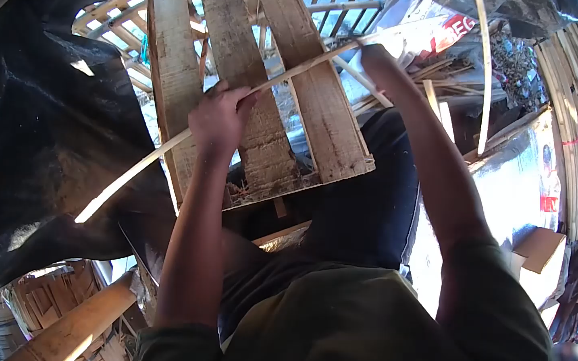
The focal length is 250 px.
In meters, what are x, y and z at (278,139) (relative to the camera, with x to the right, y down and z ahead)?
(-0.017, -0.068, 0.405)

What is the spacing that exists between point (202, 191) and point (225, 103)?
12.9 cm

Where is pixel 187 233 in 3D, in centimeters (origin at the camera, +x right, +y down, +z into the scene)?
(-13.1, 6.9, 29.7)

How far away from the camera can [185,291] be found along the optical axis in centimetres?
26.1

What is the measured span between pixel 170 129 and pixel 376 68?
14.36 inches

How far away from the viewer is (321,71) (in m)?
0.424

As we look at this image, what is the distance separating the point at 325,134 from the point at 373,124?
0.782 feet

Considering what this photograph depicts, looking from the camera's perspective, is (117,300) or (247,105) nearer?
(247,105)

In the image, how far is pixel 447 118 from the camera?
1.851ft

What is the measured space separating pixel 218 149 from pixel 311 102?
0.596ft

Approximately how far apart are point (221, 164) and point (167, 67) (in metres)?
0.234

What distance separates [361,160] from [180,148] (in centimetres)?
30.5

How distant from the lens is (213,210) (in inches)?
12.77

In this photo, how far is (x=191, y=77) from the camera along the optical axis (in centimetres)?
39.6

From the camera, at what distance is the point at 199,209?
1.030ft

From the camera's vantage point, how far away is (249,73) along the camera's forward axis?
0.407 metres

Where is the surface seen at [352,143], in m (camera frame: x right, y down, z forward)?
(0.109, -0.062, 0.412)

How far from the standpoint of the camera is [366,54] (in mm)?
378

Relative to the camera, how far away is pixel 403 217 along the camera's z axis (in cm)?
45.9
